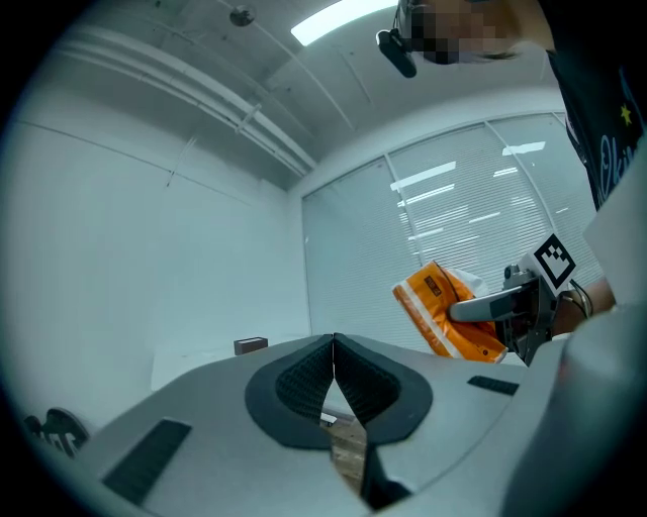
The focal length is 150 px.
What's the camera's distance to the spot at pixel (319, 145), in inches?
~81.9 in
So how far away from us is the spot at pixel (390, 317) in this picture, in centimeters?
~121.2 cm
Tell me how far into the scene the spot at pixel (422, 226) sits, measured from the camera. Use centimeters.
~118.2 cm
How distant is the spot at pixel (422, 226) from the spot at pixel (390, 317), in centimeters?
~83.5 cm
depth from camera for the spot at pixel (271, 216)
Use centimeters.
~197.4 cm
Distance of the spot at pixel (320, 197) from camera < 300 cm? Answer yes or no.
Yes
